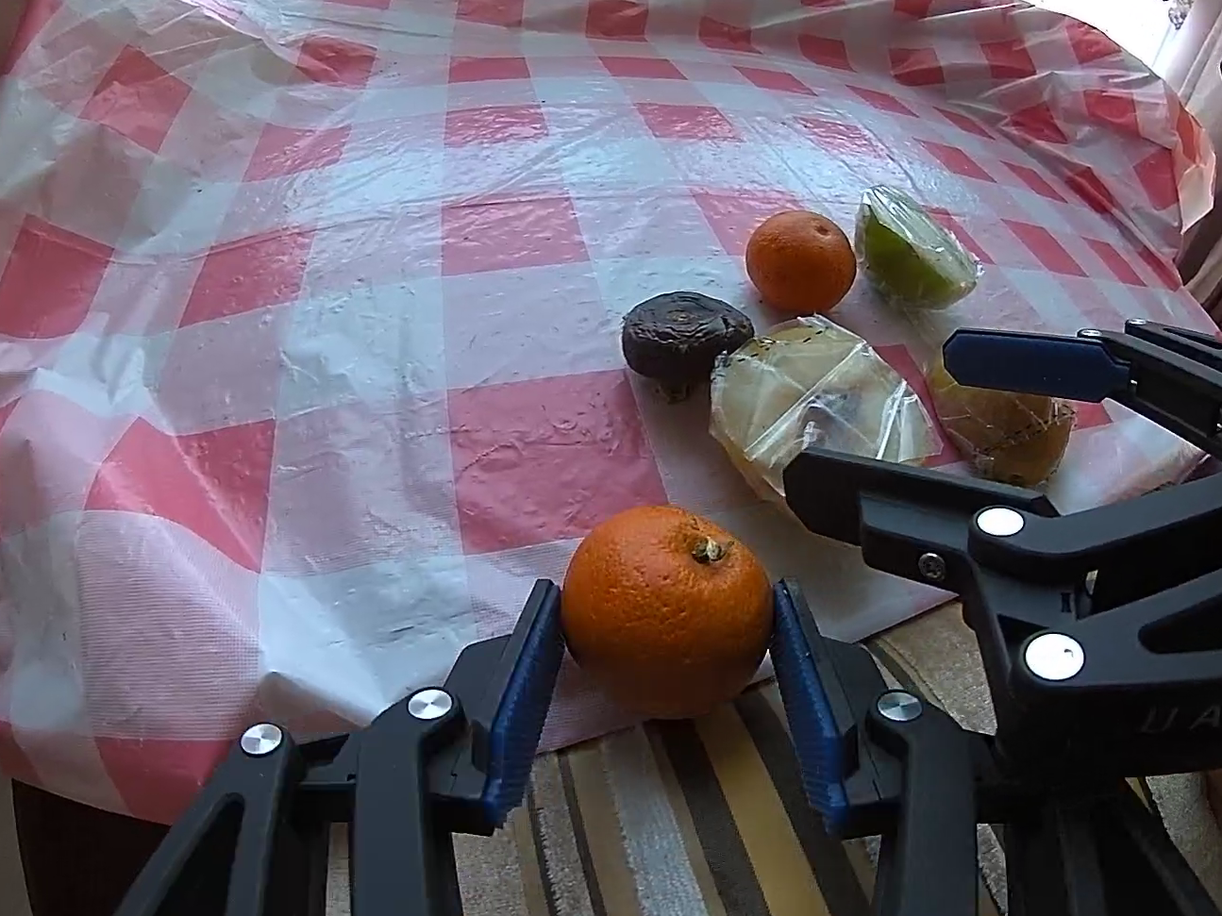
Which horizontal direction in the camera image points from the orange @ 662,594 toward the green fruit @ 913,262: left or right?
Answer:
Right.
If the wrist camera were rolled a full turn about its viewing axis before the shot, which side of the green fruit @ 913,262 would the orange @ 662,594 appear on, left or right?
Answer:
Left.
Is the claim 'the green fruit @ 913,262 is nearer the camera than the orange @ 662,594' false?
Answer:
Yes.
